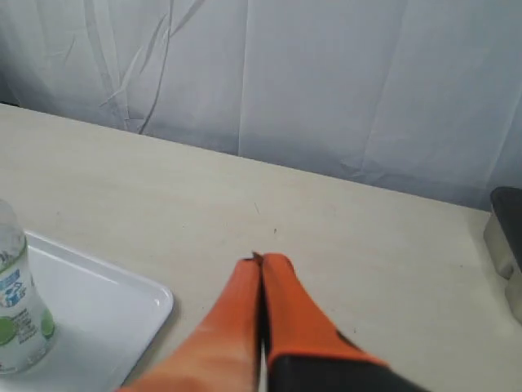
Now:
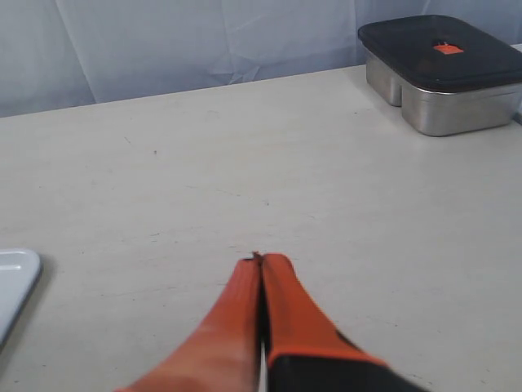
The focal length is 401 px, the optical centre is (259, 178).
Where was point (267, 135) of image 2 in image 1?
[373, 256]
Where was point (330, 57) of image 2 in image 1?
[456, 190]
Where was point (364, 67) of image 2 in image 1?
[484, 217]
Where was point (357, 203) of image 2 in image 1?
[434, 371]
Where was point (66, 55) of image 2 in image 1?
[233, 110]
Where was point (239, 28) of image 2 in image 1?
[382, 139]
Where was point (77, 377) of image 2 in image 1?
out of view
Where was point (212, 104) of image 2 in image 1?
[333, 199]
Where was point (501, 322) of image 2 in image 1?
out of view
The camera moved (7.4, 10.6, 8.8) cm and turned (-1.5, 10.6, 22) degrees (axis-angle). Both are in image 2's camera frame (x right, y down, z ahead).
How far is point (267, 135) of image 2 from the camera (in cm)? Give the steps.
In image 1: (373, 256)
Lens distortion: small
Corrected for the turn = (373, 256) rotated by (1.5, -10.6, -22) degrees = (315, 210)
Parallax in y = 210 − 135 = 75 px
Pixels from centre = 210 − 178 = 32 px
Depth = (focal length × move down − pixels from centre × move ahead) / parallax = (401 × 10.6 − 32 × 8.8) / 75 = (4250.6 − 281.6) / 75 = 3969 / 75 = 52.9 cm
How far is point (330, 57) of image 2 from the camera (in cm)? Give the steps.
In image 1: (456, 190)
Lens distortion: small
Corrected for the turn = (456, 190) rotated by (1.5, -10.6, -22) degrees = (362, 123)
Parallax in y = 123 − 57 = 66 px
Pixels from centre = 123 − 178 = -55 px
Depth = (focal length × move down − pixels from centre × move ahead) / parallax = (401 × 10.6 − (-55) × 8.8) / 66 = (4250.6 − (-484)) / 66 = 4734.6 / 66 = 71.7 cm
